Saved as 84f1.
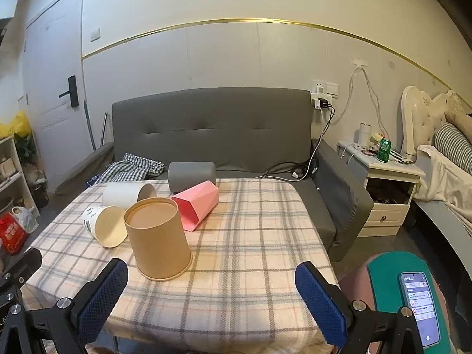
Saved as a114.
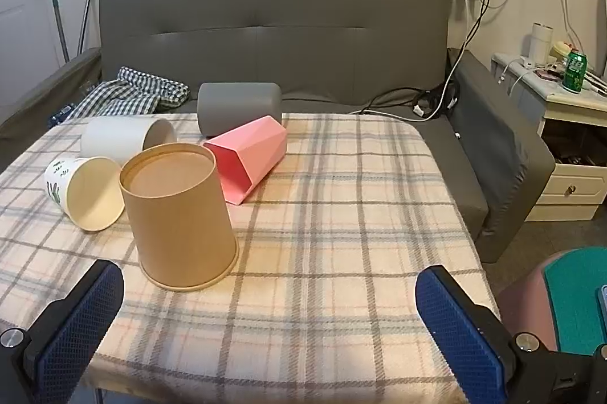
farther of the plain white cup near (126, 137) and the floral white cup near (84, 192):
The plain white cup
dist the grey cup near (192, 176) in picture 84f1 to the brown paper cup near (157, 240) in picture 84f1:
224mm
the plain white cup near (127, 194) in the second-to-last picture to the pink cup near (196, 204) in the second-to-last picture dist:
134mm
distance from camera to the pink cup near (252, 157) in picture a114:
328mm
